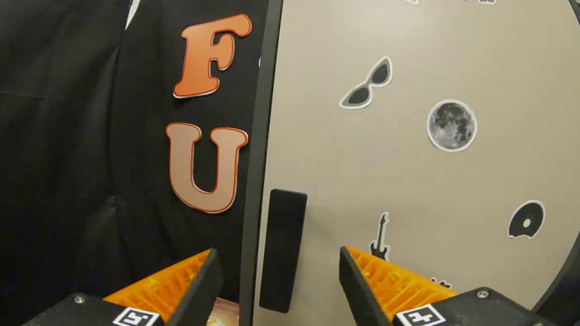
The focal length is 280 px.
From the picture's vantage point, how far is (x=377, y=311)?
85 mm

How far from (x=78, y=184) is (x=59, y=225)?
189 millimetres

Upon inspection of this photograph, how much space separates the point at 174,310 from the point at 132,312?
1.8 cm

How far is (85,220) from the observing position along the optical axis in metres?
0.592

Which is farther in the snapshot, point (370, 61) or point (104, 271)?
point (104, 271)

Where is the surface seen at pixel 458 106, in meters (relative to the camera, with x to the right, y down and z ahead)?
(0.154, -0.052, 0.206)

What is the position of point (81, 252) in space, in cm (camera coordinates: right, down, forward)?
(-62.5, 34.3, 60.5)

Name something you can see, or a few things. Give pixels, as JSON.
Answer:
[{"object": "smooth flat cabinet door", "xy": [429, 173]}]

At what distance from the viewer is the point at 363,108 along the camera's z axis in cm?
23.2

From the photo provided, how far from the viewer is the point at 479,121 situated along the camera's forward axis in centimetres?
20.3

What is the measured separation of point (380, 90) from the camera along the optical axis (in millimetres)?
225

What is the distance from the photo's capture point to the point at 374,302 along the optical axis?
0.091m

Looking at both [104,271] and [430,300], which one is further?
[104,271]

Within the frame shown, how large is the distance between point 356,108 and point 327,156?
2.21 inches

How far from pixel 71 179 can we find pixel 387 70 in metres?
0.796

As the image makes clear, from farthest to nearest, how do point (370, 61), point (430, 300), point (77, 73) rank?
point (77, 73)
point (370, 61)
point (430, 300)

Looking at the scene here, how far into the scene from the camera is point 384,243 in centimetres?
23.6

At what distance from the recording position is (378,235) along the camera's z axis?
0.778 feet
